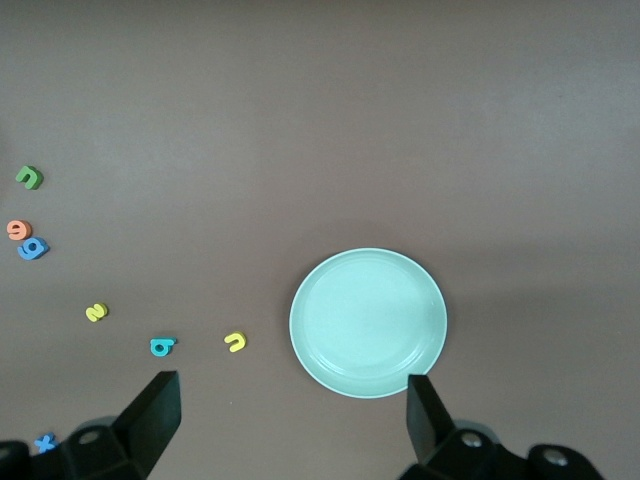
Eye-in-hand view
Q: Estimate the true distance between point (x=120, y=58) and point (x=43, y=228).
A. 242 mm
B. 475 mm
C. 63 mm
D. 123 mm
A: A. 242 mm
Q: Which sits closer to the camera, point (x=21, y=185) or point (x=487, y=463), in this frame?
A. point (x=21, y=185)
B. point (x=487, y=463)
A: B. point (x=487, y=463)
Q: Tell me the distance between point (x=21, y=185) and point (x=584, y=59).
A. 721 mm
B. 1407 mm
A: A. 721 mm
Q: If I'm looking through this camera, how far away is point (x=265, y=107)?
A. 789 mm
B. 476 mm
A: B. 476 mm
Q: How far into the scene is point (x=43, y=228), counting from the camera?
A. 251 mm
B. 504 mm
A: B. 504 mm
